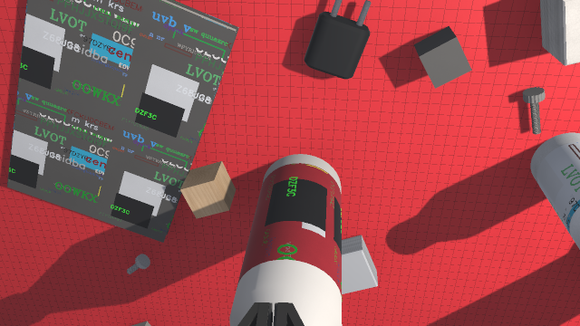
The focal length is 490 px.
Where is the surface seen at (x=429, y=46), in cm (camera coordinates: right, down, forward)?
(9.5, -7.9, 33.5)

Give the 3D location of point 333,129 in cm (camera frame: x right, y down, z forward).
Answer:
(3.5, -2.6, 39.4)

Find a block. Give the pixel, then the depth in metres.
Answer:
(442, 57), 0.330 metres

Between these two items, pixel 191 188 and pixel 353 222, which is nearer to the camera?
pixel 191 188

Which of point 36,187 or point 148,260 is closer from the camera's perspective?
point 36,187

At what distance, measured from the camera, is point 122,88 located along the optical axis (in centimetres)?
37.8

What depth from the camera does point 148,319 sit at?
52.9 centimetres

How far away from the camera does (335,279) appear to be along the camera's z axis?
0.31 m

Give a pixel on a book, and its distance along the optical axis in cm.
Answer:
[114,105], 38.6 cm

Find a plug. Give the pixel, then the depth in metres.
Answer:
(337, 43), 0.336 metres

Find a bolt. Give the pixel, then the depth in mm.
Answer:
[534, 100], 353 mm

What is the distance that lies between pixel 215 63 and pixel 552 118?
257 mm

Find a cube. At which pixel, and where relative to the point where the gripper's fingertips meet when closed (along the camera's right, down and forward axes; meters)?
(208,189), offset (-0.061, -0.022, 0.251)

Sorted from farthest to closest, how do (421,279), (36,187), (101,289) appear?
(101,289) > (421,279) > (36,187)

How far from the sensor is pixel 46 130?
0.40 meters

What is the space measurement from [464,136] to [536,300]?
197 millimetres

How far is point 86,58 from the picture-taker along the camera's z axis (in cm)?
36.8

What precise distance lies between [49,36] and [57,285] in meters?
0.28

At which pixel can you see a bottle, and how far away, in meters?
(295, 243), 0.311 meters

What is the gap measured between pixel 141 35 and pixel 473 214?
0.31m

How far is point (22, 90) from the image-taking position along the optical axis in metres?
0.39

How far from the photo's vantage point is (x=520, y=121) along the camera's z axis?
1.237 feet

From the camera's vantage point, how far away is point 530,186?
405 mm
